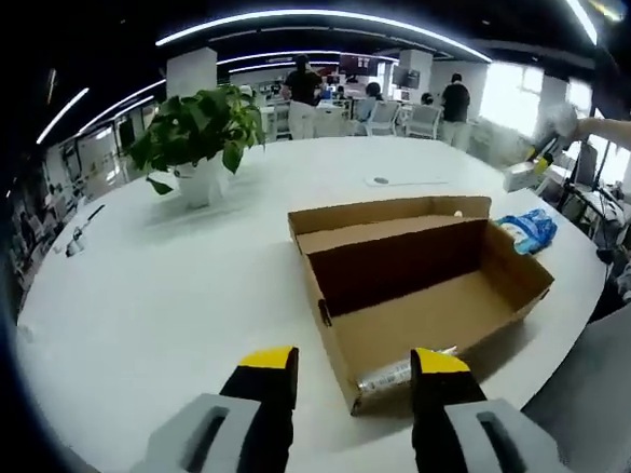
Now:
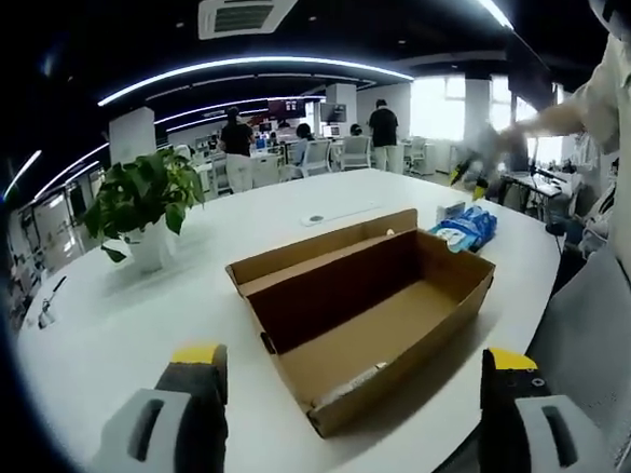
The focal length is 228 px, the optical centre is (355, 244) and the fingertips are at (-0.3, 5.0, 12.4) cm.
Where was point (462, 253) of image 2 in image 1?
[526, 257]
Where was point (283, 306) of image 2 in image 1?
[342, 270]
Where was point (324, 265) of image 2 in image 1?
[389, 236]
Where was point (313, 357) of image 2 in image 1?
[362, 330]
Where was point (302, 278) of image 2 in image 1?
[366, 245]
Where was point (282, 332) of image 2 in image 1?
[336, 297]
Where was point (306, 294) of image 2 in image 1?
[370, 262]
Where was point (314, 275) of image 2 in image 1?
[378, 245]
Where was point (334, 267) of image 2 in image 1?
[399, 240]
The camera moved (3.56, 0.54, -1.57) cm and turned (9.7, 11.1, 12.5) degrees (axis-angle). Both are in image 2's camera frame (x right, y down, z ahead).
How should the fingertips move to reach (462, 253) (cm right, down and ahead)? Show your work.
Match in image 1: (526, 257)
Lens distortion: too large to triangulate
Depth ~ 31.7 cm
Right of the camera ~ 16.0 cm
Down from the camera ~ 1.3 cm
From the fingertips = (right, down, depth) - fingertips = (16.0, 1.3, 31.7) - (-0.3, 5.0, 12.4) = (16.3, -3.7, 19.3) cm
Between the fingers? no
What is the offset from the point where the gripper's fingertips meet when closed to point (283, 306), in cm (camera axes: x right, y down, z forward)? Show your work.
Match in image 1: (342, 270)
Lens distortion: too large to triangulate
Depth ~ 26.1 cm
Right of the camera ~ -8.9 cm
Down from the camera ~ 7.5 cm
From the fingertips = (right, down, depth) - fingertips = (-8.9, 7.5, 26.1) - (-0.3, 5.0, 12.4) = (-8.6, 2.5, 13.7) cm
Between the fingers? no
